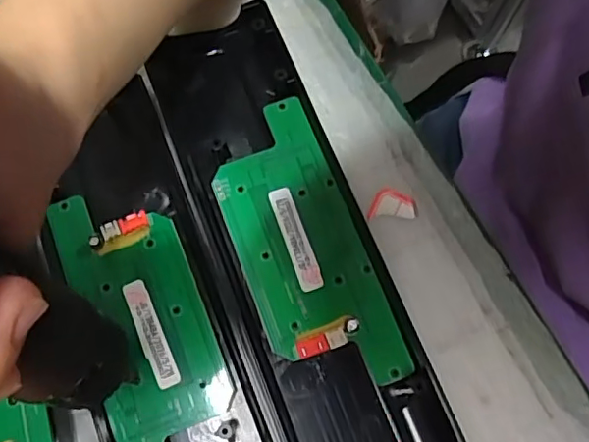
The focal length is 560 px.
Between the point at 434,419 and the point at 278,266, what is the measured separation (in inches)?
3.62

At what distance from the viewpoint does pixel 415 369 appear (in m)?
0.242

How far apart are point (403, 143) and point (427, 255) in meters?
0.059

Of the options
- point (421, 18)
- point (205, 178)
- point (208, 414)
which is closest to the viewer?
point (208, 414)

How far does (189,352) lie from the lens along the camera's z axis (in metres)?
0.242

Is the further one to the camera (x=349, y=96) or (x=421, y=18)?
(x=421, y=18)

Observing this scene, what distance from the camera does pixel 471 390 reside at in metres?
0.252

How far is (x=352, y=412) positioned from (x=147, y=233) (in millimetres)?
121

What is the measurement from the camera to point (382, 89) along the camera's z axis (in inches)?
11.76

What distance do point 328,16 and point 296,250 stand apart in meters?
0.139

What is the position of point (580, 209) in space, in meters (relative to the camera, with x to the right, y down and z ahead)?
(0.147, -0.005, 0.305)

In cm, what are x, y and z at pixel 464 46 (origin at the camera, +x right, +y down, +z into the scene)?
(34.8, -35.9, 120.3)

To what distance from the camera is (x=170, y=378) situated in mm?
237

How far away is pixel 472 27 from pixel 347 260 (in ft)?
3.458

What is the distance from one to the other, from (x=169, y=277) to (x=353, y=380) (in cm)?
9.4

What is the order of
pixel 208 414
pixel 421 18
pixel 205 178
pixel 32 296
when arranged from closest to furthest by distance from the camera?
pixel 32 296, pixel 208 414, pixel 205 178, pixel 421 18

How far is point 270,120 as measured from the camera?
0.889 ft

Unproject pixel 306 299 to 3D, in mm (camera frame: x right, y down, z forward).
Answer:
(5, 35, 248)

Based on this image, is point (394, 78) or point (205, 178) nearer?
point (205, 178)

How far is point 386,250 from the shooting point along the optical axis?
0.269 m

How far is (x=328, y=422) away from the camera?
0.242 meters

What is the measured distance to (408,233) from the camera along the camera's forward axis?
272 millimetres
